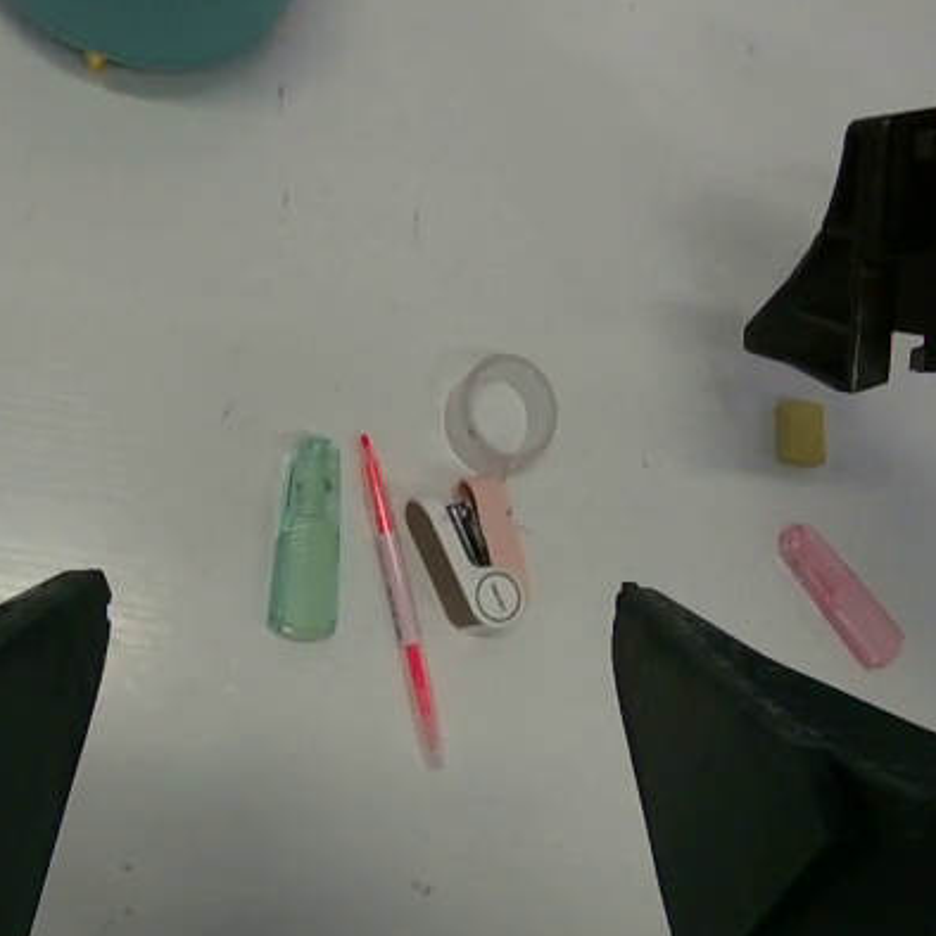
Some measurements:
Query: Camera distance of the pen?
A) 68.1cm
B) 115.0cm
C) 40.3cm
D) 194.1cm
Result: C
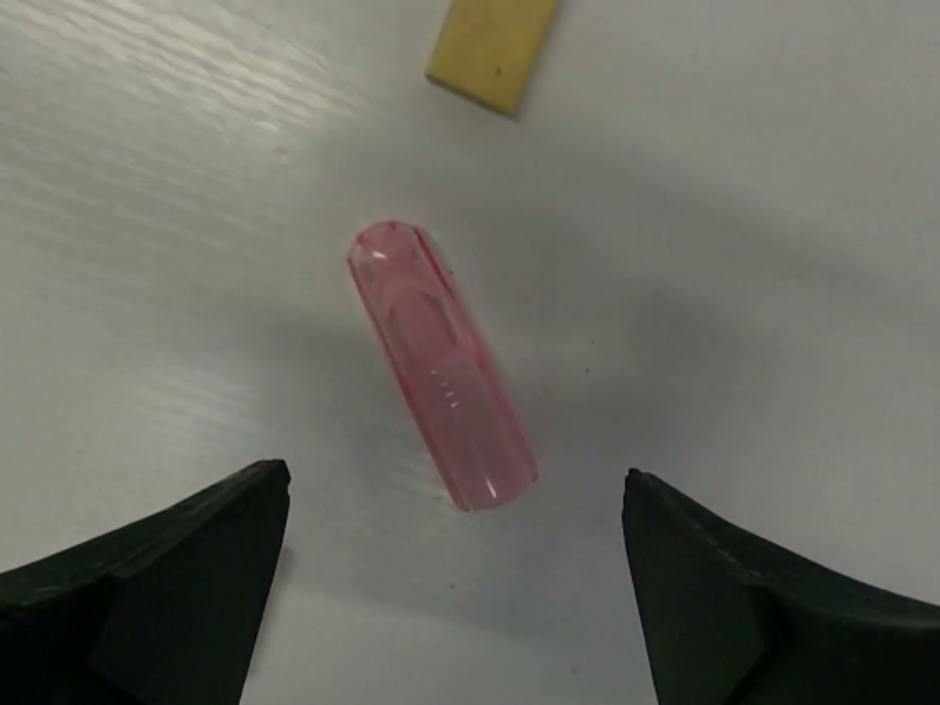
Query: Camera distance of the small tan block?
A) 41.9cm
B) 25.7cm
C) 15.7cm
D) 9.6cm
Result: C
